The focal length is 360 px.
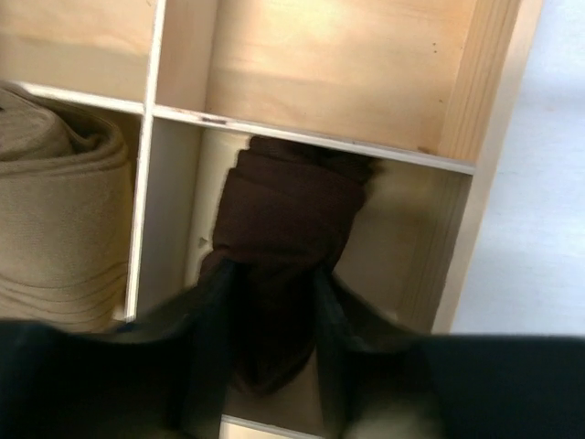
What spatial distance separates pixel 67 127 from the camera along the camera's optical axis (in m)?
0.127

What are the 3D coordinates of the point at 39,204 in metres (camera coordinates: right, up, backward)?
(-0.083, 0.006, -0.117)

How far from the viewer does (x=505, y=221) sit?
156 millimetres

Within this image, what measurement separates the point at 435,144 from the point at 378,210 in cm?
3.7

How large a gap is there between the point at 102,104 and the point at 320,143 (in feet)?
0.241

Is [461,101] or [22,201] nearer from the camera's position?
[22,201]

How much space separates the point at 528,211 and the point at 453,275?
0.066 m

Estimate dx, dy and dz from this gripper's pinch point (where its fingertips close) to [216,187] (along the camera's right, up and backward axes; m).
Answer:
(-0.029, 0.034, -0.016)

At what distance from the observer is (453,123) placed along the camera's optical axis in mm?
139

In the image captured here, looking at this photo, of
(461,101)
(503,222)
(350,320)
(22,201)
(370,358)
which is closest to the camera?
(370,358)

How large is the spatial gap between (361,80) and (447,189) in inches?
2.26

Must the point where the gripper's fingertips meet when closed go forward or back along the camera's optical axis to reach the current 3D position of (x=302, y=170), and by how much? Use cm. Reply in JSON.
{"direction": "back", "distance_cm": 2.1}

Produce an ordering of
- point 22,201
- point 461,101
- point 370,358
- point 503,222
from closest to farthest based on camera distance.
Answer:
point 370,358
point 22,201
point 461,101
point 503,222

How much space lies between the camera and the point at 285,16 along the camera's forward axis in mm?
149

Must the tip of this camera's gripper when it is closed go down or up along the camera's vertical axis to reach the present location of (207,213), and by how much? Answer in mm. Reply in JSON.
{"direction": "up", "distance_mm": 22}

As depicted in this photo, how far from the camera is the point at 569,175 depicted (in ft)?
0.489

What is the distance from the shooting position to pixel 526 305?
16.2 centimetres

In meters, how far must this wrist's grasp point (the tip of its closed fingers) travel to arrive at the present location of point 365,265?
0.043

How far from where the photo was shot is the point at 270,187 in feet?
0.419

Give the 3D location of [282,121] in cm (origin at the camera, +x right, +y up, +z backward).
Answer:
(-0.4, 4.4, -15.6)

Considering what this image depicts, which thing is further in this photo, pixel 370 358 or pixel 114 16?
pixel 114 16

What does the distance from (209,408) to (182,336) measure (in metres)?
0.036

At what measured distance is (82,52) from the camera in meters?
0.162

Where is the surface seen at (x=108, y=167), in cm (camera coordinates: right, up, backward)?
(-6.7, 2.0, -13.1)

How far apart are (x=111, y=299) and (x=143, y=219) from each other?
0.164 ft

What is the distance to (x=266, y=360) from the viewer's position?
134 mm

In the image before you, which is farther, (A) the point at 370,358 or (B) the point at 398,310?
(B) the point at 398,310
